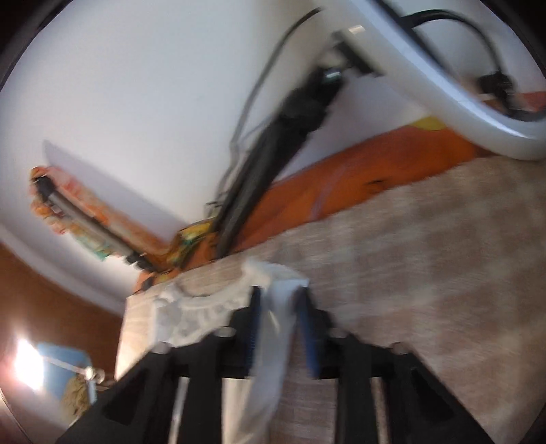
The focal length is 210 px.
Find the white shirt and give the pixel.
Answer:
(273, 341)

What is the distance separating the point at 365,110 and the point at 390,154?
0.050m

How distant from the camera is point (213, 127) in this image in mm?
182

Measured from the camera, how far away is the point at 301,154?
0.189 metres

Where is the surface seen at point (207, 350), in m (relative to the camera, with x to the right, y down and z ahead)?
(-0.023, 0.040, 0.062)

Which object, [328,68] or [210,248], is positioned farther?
[210,248]

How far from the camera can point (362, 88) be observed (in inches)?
5.03

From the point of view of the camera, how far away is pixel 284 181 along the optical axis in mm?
205

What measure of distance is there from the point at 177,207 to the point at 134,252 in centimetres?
12.3

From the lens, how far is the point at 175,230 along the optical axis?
0.335 meters

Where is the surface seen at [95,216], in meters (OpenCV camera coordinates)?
(-0.280, -0.027, 0.243)

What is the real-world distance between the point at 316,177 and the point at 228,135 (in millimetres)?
96

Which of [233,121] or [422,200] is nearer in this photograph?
[422,200]

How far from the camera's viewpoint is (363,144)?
15.9 cm

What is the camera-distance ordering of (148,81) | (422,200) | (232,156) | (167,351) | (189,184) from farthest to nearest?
(189,184)
(232,156)
(148,81)
(422,200)
(167,351)

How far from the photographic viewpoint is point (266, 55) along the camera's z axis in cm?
12.2

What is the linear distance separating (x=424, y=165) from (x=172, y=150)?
240 millimetres

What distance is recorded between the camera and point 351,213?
0.129 meters
